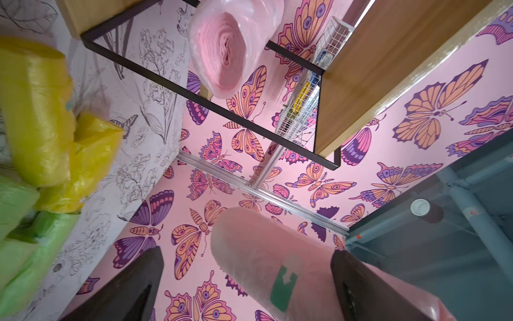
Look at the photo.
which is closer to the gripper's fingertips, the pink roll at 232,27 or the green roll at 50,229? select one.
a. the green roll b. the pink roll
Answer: b. the pink roll
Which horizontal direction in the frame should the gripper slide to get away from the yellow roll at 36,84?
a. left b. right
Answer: b. right
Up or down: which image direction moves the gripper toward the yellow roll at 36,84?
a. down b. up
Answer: b. up
